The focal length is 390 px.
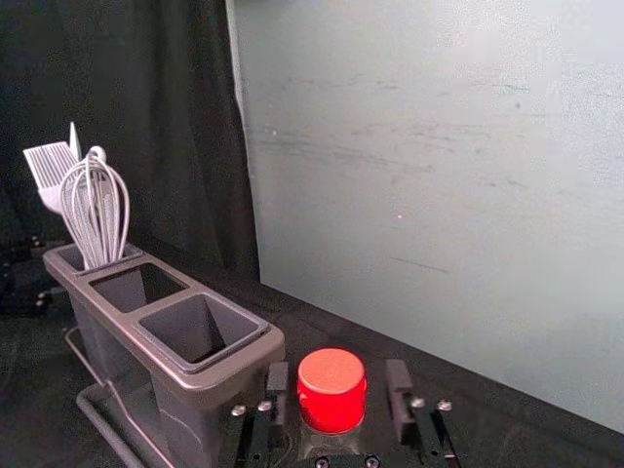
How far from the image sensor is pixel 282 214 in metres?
0.95

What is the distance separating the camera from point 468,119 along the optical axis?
23.94 inches

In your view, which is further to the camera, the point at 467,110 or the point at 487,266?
the point at 487,266

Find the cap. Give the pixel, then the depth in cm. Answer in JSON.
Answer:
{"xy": [331, 388], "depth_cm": 15.4}

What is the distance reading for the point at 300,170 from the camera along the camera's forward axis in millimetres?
865

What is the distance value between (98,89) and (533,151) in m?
0.80

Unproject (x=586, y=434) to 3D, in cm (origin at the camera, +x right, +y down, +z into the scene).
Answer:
(23.6, 17.1, 32.6)

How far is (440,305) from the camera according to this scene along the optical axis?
0.75 meters

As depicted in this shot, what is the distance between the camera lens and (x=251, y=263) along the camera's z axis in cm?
102.1

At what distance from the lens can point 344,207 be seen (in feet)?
2.69

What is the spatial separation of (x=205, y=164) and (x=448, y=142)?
56.5 centimetres

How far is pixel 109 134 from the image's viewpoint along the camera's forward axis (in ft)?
2.64

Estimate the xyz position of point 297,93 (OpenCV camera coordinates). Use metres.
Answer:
(-0.028, -0.297, 0.803)

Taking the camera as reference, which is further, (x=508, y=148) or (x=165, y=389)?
(x=508, y=148)

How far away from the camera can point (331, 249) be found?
0.88m

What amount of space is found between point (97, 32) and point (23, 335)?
57.9 cm

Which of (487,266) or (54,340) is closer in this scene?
(54,340)

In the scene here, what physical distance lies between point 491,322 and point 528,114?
35.9 cm
